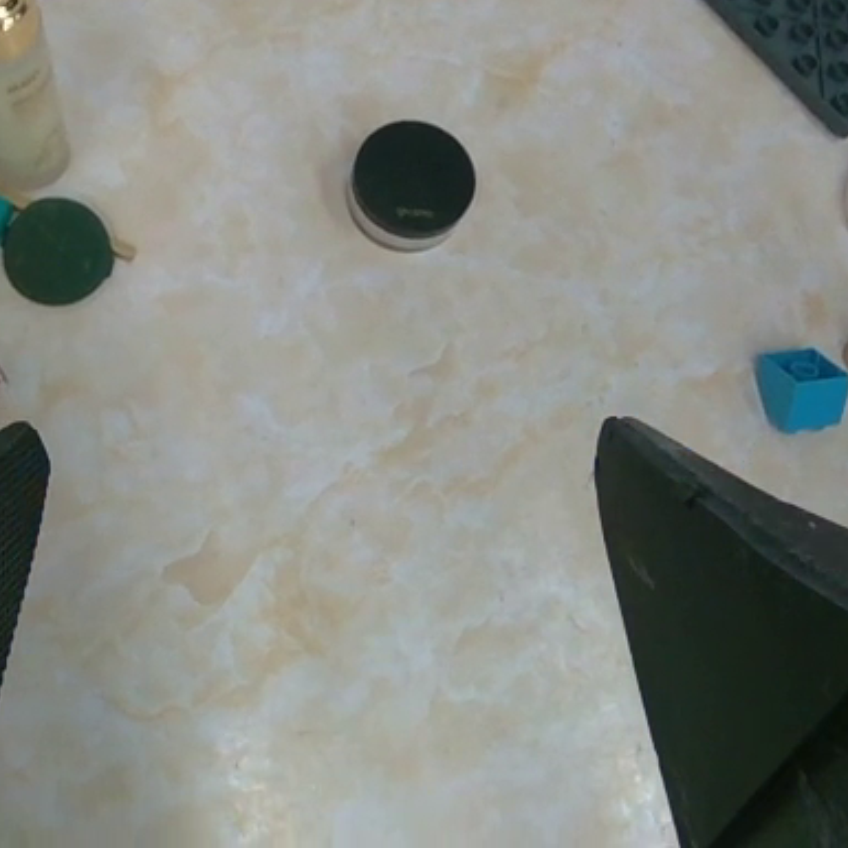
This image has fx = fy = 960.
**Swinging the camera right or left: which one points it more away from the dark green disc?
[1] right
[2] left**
1

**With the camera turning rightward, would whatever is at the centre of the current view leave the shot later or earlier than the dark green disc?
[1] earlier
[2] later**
2

